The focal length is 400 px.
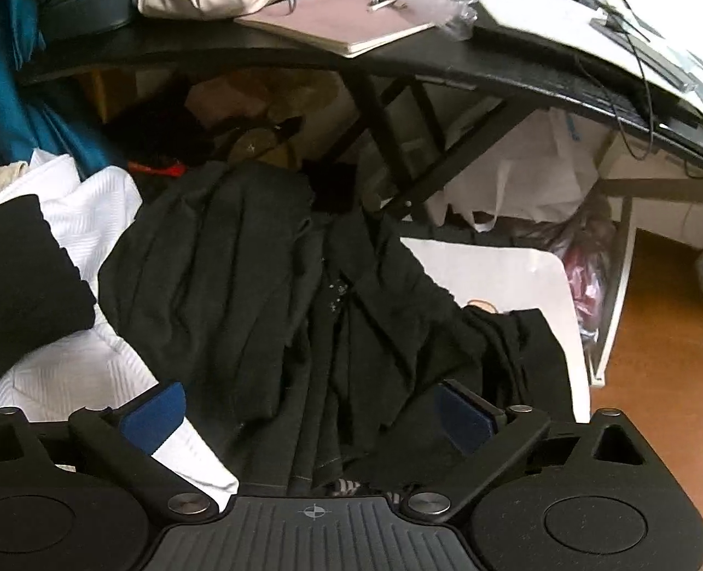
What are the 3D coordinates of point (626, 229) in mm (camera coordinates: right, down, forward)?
(726, -141, 891)

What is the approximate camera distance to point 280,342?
34.6 cm

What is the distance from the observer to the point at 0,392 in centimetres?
26.9

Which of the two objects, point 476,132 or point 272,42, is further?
point 476,132

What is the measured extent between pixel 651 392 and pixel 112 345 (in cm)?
130.8

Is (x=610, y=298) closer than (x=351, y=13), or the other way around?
(x=351, y=13)

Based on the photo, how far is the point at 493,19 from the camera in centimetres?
36.6

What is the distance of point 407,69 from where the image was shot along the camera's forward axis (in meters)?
0.37

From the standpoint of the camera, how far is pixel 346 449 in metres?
0.33

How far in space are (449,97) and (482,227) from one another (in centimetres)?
36.1

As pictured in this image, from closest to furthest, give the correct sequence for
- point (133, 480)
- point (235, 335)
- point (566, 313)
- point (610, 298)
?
point (133, 480)
point (235, 335)
point (566, 313)
point (610, 298)

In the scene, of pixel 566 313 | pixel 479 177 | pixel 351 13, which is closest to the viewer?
pixel 351 13

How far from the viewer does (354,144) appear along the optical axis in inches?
41.52

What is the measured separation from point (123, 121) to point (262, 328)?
2.027 feet

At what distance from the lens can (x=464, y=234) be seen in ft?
1.76

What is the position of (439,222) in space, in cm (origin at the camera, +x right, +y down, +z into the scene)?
(18.2, -12.7, 82.2)

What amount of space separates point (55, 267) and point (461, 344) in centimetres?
41.4

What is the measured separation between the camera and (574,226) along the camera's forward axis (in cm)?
86.2

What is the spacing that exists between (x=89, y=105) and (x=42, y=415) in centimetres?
53.4

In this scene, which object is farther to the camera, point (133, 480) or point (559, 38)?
point (559, 38)

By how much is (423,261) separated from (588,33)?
1.276 ft

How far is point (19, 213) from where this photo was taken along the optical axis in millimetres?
338

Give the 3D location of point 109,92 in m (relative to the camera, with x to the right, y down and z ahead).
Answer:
(-0.467, -0.386, 0.639)
